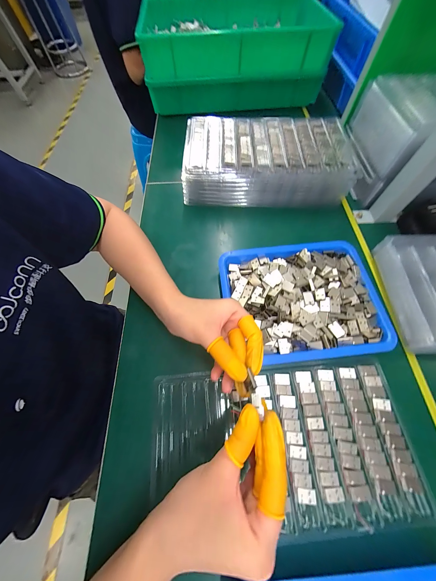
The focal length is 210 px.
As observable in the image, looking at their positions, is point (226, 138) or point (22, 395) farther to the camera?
point (226, 138)

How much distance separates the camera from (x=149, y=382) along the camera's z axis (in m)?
0.268

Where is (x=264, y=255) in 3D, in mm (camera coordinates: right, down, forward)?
(75, -56, 330)

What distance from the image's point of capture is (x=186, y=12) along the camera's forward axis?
527 millimetres

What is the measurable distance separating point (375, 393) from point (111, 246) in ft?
1.310

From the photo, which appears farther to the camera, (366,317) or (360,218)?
(360,218)

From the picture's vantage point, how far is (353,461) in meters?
0.226

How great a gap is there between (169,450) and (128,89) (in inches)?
47.43

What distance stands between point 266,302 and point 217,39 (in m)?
0.594

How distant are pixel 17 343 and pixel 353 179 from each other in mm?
497

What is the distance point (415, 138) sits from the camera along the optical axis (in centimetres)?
28.4

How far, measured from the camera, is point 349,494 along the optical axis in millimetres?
214

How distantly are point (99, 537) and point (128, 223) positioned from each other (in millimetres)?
355

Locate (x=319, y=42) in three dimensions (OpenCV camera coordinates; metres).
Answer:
(0.226, -0.550, 0.458)

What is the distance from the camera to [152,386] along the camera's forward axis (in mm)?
266

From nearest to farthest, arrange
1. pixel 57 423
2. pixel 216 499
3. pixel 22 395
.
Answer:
1. pixel 216 499
2. pixel 22 395
3. pixel 57 423

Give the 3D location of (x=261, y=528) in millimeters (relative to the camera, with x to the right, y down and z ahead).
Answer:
(28, 156, 135)

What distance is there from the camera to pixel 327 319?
273 mm

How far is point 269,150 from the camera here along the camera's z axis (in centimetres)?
36.4

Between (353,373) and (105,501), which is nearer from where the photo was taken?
(105,501)

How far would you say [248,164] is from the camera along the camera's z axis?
13.79 inches

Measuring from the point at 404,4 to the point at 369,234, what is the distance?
326mm

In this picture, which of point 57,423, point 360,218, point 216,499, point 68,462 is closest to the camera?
point 216,499
